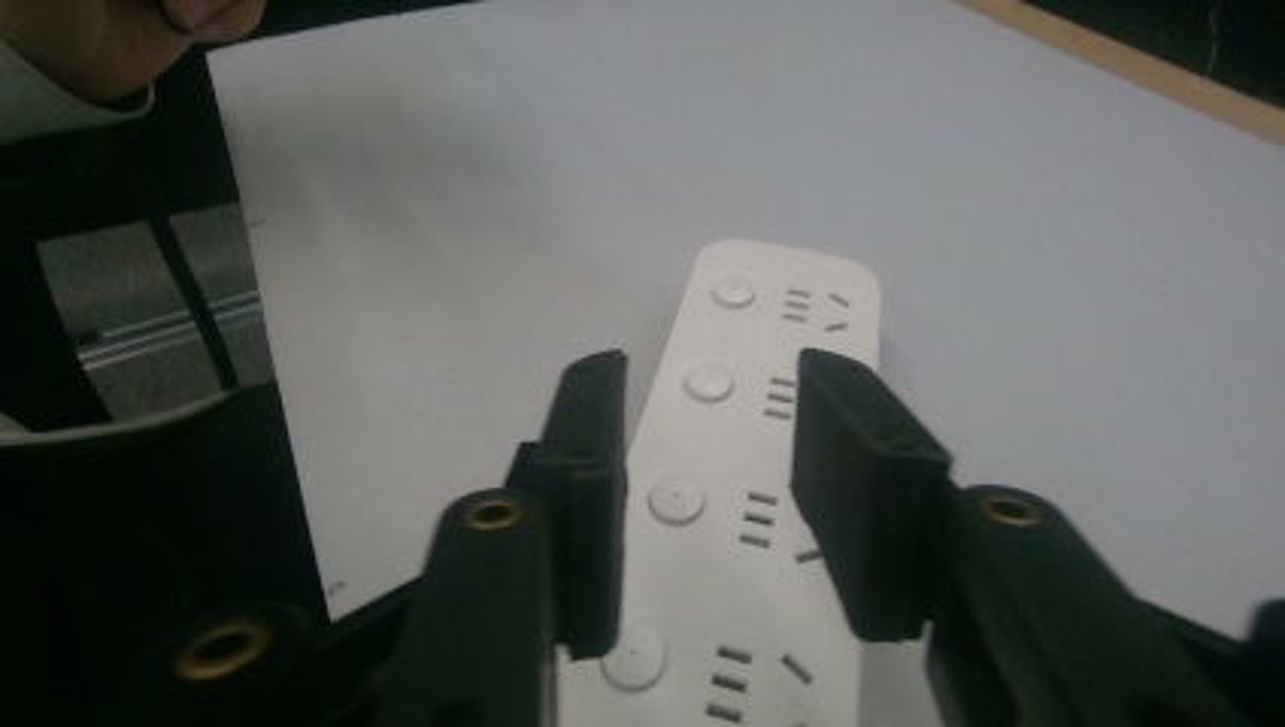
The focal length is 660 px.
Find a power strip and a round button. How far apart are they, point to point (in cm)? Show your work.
Power strip: pixel (737, 652), depth ≈ 15.0 cm
Round button: pixel (634, 658), depth ≈ 14.7 cm
Offset in the image plane ≈ 2.4 cm
Depth offset = 15.0 − 14.7 = 0.3 cm
Straight-line distance = √(offset in the image plane² + depth offset²) = √(2.4² + 0.3²) = 2.4 cm
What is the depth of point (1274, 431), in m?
0.24
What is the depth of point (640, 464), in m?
0.18
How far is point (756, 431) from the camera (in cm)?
19.2
